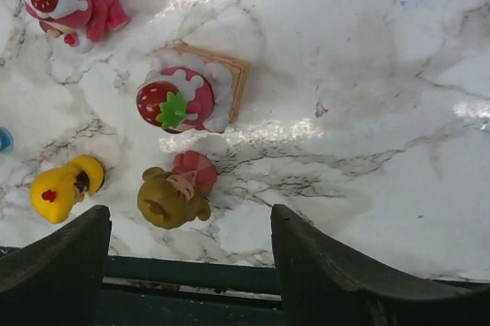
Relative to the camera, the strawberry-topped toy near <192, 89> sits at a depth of 186 mm.
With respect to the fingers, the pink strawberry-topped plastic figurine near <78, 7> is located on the left.
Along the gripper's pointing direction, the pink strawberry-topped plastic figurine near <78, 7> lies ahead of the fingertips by 110 mm.
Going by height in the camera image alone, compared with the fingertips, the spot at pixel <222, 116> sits higher.
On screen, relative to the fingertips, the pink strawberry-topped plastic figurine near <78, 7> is higher.
